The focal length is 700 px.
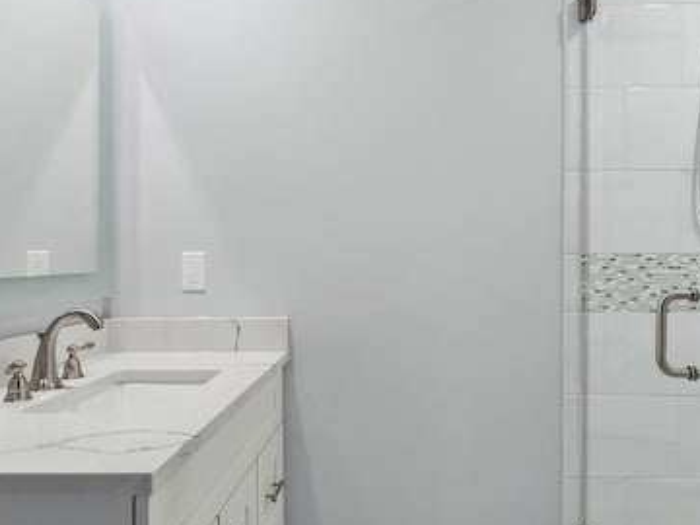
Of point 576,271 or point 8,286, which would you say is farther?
point 576,271

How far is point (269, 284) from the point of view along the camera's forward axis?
7.16 ft

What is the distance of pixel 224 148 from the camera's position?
2185mm

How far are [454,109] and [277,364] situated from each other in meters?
0.93

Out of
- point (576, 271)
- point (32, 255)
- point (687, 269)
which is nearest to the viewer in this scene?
point (687, 269)

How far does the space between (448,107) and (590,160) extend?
1.49ft

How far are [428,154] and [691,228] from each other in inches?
35.1

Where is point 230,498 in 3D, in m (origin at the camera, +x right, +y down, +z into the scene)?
(-0.25, 0.49, 1.47)

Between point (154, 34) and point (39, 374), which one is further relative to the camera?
point (154, 34)

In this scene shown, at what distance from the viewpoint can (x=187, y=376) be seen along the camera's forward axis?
6.24 ft

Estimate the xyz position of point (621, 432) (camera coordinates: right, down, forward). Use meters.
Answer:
(0.72, 0.45, 1.82)

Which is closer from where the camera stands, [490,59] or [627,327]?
[627,327]

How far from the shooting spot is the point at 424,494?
84.9 inches

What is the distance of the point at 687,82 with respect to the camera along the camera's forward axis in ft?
4.74

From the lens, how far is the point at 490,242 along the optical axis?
2137 millimetres

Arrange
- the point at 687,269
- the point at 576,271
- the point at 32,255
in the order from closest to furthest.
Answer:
1. the point at 687,269
2. the point at 32,255
3. the point at 576,271

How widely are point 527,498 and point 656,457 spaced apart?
627mm

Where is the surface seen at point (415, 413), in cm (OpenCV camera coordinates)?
(20, 47, 216)

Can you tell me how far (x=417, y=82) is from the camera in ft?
7.04

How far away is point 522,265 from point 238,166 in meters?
0.92

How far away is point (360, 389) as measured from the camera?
7.13 ft

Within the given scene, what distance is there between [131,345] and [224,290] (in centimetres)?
33

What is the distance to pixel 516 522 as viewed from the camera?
2.13 metres
